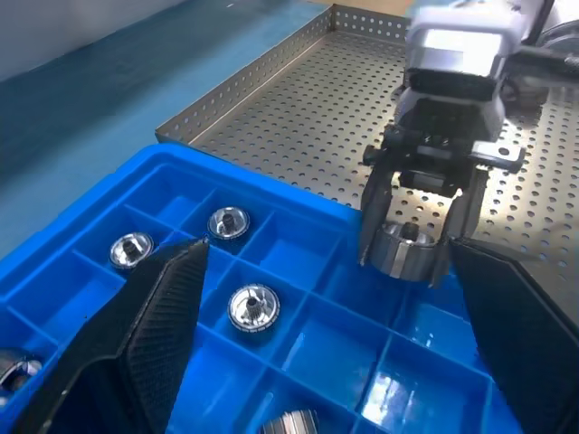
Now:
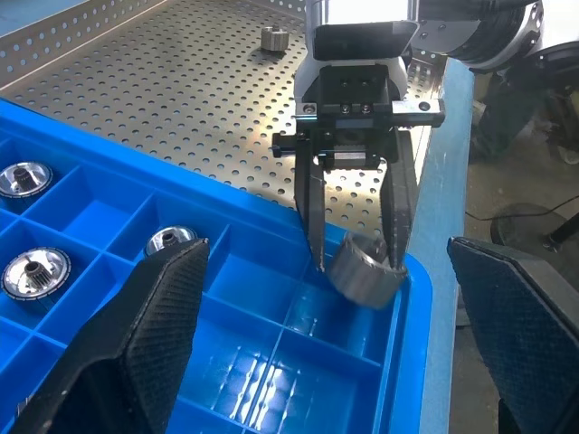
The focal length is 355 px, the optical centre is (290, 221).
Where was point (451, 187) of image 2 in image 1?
out of view
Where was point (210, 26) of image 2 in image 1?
[350, 70]
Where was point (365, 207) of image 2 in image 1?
[543, 249]
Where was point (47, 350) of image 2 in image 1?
[272, 377]
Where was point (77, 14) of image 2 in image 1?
[243, 72]
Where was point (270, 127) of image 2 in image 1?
hidden
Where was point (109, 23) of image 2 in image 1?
[264, 77]
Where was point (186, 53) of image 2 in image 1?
[334, 98]
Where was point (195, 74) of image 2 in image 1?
[345, 117]
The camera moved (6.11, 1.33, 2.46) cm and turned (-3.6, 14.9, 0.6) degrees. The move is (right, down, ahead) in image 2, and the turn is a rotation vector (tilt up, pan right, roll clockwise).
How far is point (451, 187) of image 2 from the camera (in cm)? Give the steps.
In image 1: out of view, so can't triangulate
Estimated depth ≈ 32.7 cm
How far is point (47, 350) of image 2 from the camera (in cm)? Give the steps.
In image 1: (272, 377)
Lens distortion: small
Corrected for the turn = (272, 377) rotated by (3.6, -14.9, -0.6) degrees = (179, 358)
Parallax in x = 179 - 47 = 132 px
Pixels from centre = 179 - 290 = -111 px
Depth = (focal length · move right - pixels from centre · move ahead) / parallax = (355 · 6.11 - (-111) · 2.46) / 132 = (2169.05 - (-273.06)) / 132 = 2442.11 / 132 = 18.5 cm
